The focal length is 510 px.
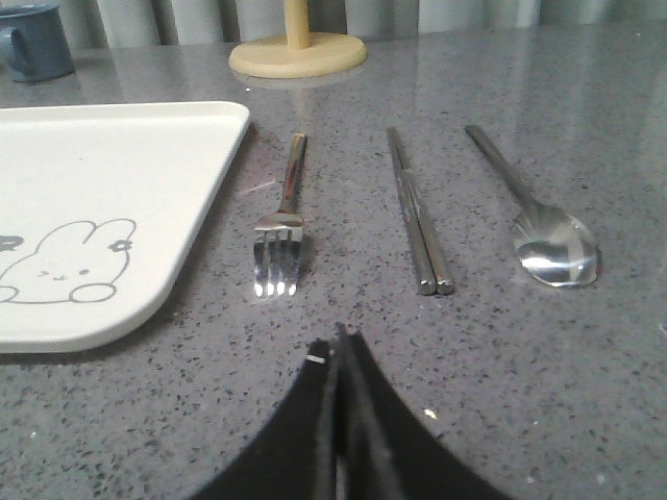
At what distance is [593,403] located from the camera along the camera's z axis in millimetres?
170

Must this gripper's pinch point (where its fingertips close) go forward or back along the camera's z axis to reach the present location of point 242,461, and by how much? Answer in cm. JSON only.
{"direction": "back", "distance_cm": 4.7}

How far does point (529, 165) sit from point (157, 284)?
230 mm

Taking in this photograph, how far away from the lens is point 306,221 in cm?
27.7

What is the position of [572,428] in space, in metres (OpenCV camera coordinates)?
(0.076, 0.060, 0.163)

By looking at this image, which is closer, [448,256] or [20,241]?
[448,256]

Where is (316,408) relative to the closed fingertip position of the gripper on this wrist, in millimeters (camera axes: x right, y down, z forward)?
(-5, -4, -33)

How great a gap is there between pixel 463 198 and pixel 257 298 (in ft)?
0.44

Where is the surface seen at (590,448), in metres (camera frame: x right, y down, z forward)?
(0.079, 0.064, 0.156)

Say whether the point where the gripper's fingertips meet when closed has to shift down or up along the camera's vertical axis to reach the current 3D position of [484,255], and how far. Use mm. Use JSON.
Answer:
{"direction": "up", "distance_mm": 24}

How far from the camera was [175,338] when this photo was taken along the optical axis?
0.21 metres

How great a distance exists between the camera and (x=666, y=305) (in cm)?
20.7

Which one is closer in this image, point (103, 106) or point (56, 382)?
point (56, 382)

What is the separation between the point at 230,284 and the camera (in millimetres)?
234

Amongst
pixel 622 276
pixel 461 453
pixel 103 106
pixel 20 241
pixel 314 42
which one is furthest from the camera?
pixel 314 42

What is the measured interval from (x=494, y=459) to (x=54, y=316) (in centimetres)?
18.2

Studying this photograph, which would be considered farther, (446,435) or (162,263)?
(162,263)

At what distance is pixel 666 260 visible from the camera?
0.23 metres

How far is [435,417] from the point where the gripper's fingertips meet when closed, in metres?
0.07

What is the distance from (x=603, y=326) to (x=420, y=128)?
0.22 meters

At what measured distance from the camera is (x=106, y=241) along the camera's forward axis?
269 millimetres

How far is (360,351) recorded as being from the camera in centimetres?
10.4

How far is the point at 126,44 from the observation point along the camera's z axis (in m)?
0.67

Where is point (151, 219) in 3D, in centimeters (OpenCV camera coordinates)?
(-9.9, -1.0, 28.6)

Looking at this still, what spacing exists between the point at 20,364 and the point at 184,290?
6.8 cm

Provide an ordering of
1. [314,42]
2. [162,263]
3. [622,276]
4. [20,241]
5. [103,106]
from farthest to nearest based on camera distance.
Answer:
[314,42]
[103,106]
[20,241]
[162,263]
[622,276]

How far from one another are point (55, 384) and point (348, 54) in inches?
17.06
